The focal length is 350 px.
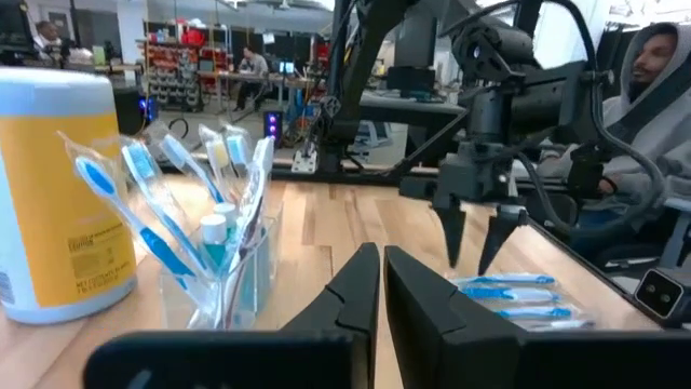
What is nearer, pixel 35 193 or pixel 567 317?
pixel 35 193

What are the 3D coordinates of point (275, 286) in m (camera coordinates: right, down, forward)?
(-0.089, 0.109, 0.427)

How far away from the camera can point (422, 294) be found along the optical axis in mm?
72

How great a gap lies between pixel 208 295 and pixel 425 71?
1217mm

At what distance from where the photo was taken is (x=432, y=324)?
0.062 meters

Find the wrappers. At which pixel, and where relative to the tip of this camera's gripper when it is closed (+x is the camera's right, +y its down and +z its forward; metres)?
(507, 297), offset (0.188, 0.105, 0.324)

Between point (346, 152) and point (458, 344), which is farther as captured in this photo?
point (346, 152)

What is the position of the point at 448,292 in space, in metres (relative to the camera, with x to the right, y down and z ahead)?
(0.021, 0.020, 0.074)

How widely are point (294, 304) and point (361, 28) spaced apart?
17.66 inches

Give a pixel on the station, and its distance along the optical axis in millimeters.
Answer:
(226, 259), 321 millimeters

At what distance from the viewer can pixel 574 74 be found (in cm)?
32.6

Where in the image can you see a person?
(648, 65)

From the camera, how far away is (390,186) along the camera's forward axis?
2.688 feet

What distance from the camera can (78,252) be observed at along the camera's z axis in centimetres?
32.4

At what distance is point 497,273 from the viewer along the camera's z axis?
1.621 ft

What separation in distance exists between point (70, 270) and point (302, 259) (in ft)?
0.844

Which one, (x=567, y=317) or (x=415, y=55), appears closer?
(x=567, y=317)

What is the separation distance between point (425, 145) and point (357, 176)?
7.18 inches

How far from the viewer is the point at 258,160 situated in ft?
1.097

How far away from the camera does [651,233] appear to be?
1.174 metres
